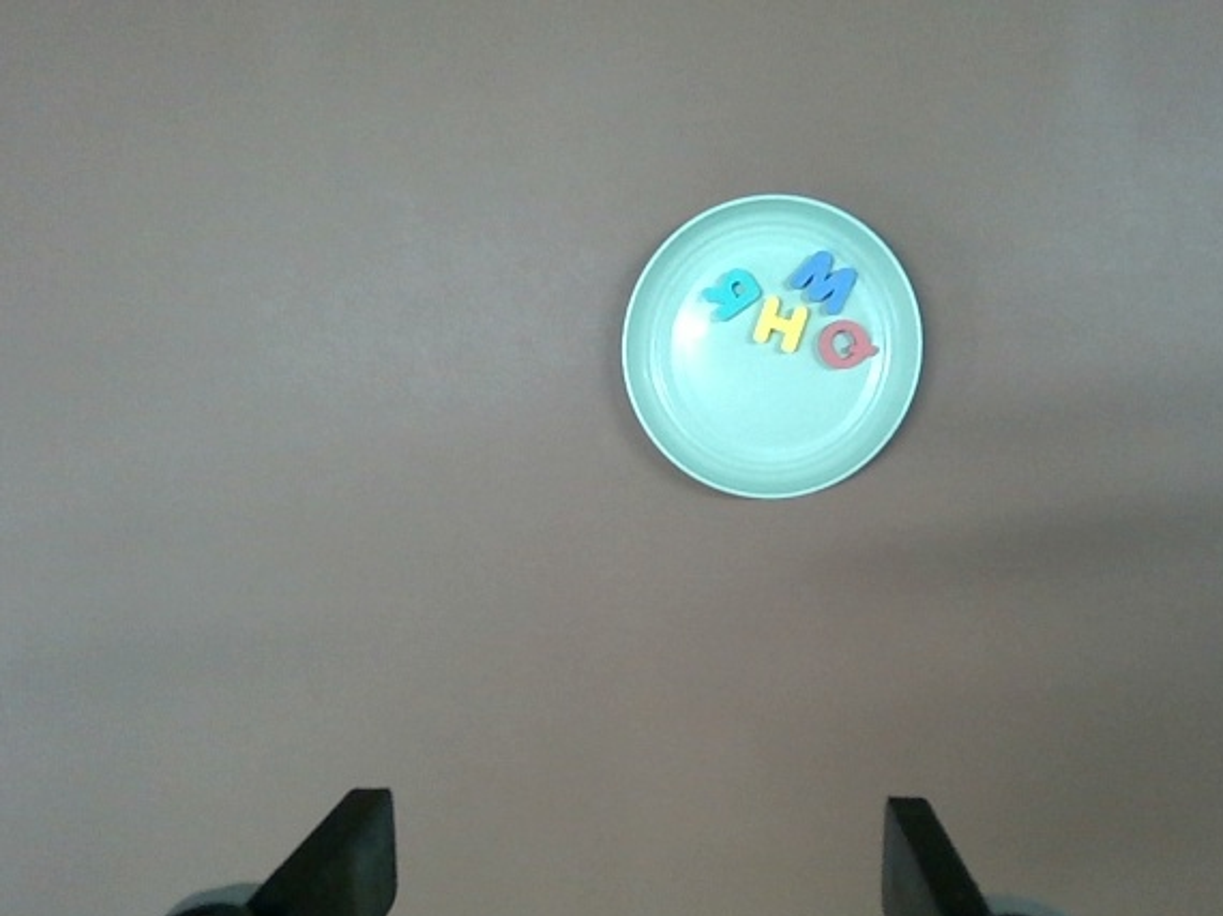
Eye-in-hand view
How broad is the mint plate, in centimetres? Roughly is fine. 20
